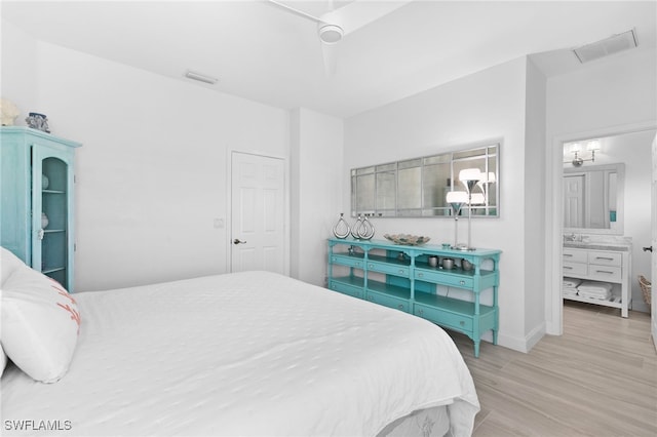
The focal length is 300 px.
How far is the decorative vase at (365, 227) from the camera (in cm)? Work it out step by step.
Edges: (365, 214), (365, 240)
Actual span ≈ 36.0 cm
Span in the image = 240 − 214 = 26 px
Distance from the camera = focal length × actual span ÷ span in the image = 300 × 36.0 ÷ 26 = 415.4 cm
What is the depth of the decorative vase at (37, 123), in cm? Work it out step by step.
Edges: (25, 120), (49, 126)
Actual span ≈ 19.2 cm
Span in the image = √((49 − 25)² + (126 − 120)²) = 25 px
Distance from the camera = focal length × actual span ÷ span in the image = 300 × 19.2 ÷ 25 = 230.4 cm
